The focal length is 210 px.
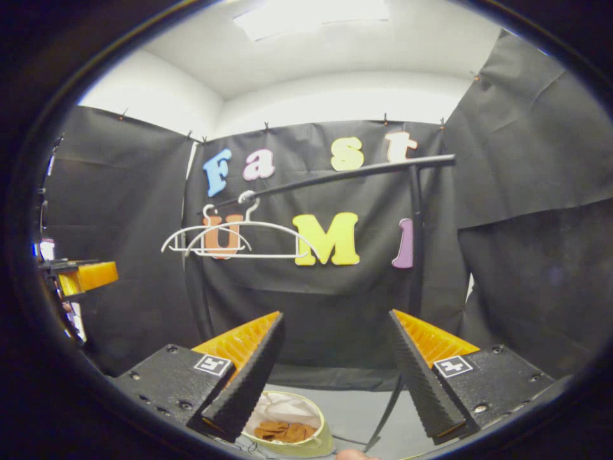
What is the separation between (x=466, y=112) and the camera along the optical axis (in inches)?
25.04

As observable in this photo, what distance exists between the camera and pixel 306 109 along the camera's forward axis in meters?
1.696

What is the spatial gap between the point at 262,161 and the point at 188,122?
4.381ft

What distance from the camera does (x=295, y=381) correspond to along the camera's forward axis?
3.519 ft

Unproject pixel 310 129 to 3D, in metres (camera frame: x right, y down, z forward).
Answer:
(0.004, -0.753, 1.209)

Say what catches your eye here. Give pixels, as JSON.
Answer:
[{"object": "hamper", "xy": [282, 406]}, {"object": "black rail", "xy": [342, 175]}]

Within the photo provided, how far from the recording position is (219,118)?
1.939 m

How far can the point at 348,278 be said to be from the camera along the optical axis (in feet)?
3.470

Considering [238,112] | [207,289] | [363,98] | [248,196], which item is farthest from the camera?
[238,112]

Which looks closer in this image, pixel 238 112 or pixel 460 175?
pixel 460 175

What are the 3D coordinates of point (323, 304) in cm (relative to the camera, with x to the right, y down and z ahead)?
(8.5, 47.2, 107.7)

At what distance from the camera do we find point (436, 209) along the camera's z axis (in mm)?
940

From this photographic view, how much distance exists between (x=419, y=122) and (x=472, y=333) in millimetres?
1475

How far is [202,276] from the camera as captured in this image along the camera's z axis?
1210mm

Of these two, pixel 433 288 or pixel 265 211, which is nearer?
pixel 433 288

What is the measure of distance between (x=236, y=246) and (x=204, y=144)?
928mm

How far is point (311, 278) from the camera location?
3.616 ft

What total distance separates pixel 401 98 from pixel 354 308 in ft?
6.939
